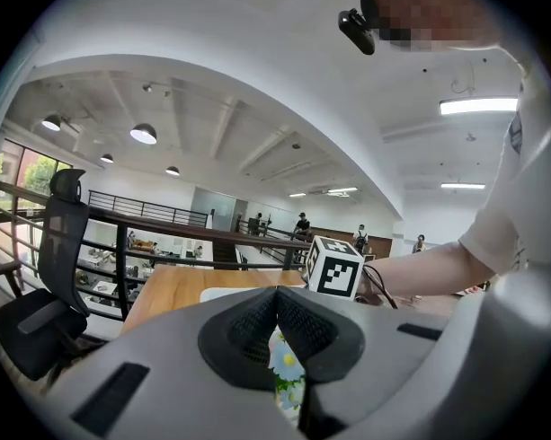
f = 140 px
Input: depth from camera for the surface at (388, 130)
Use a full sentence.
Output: The image puts the surface at (388, 130) at a depth of 2.10 m.
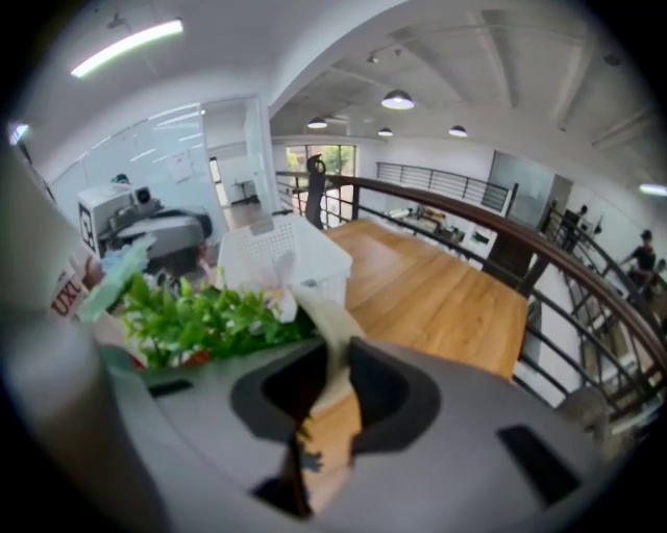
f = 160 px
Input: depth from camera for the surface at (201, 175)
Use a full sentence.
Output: The image puts the surface at (201, 175) at a depth of 1.79 m.
